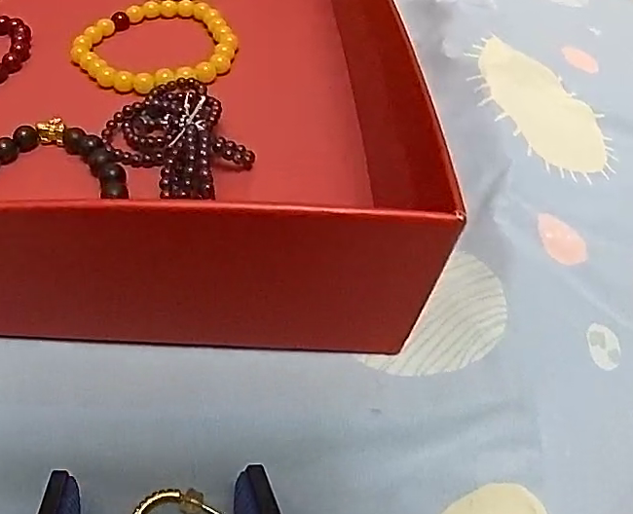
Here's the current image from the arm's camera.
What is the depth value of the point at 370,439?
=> 5.2 inches, roughly.
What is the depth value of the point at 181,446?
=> 4.9 inches, roughly.
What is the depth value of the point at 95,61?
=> 8.0 inches, roughly.
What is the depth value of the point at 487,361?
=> 5.8 inches, roughly.
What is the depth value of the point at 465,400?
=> 5.5 inches, roughly.
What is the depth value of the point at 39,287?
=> 4.6 inches, roughly.
